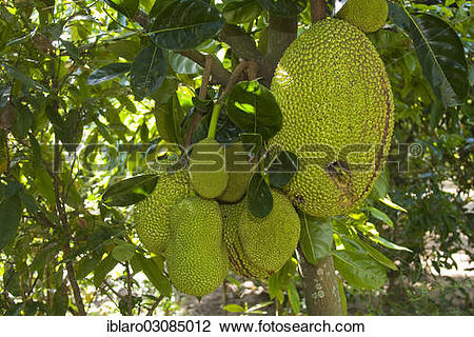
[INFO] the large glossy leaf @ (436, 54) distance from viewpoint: 1.45 m
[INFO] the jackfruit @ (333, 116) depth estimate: 1.40 m
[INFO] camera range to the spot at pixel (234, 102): 1.36 m
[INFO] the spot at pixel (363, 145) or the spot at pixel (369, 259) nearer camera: the spot at pixel (363, 145)
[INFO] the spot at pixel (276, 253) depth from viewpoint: 1.52 m
